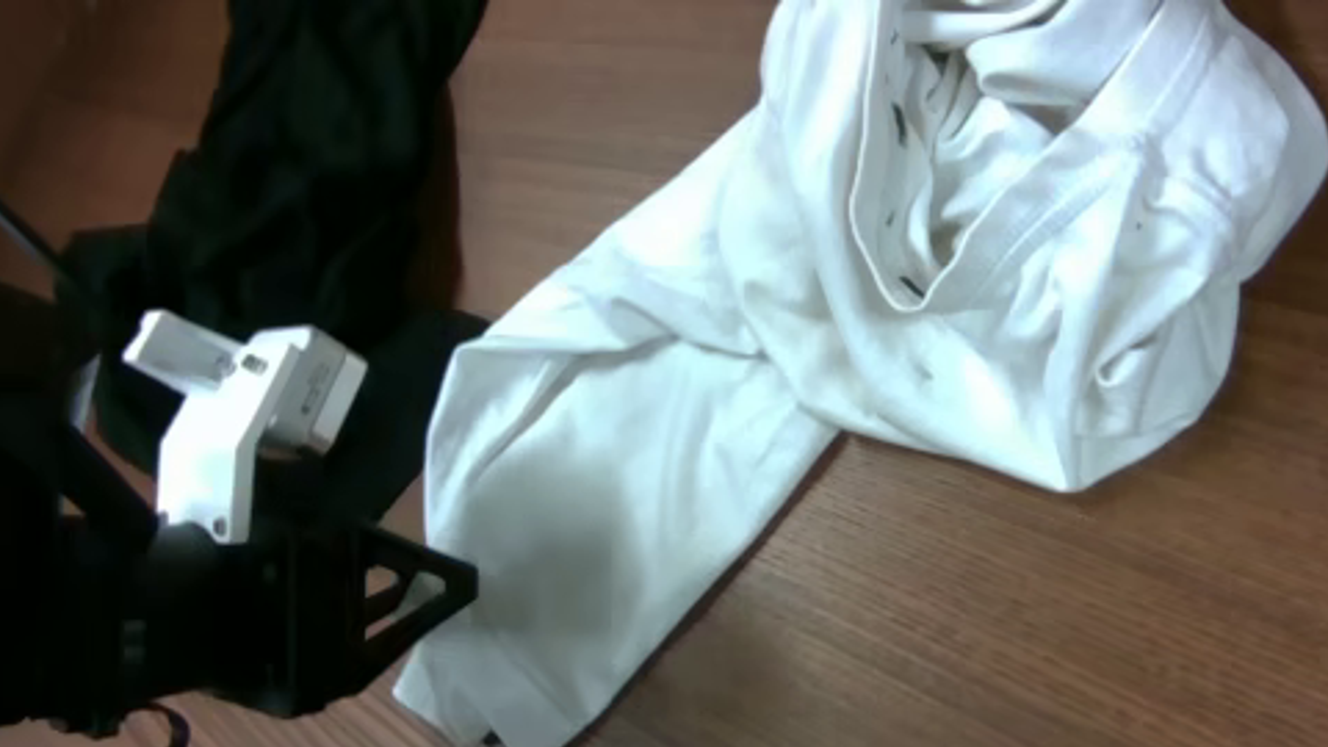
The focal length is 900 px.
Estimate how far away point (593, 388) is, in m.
0.392
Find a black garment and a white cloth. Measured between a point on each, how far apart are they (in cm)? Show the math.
Black garment: at (275, 244), depth ≈ 44.4 cm
White cloth: at (933, 272), depth ≈ 29.0 cm
Difference in the image plane ≈ 30.6 cm
Depth difference = 44.4 - 29.0 = 15.4 cm
Total distance = sqrt(difference in the image plane^2 + depth difference^2) = sqrt(30.6^2 + 15.4^2) = 34.3 cm
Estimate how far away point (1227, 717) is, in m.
0.278
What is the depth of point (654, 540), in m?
0.367
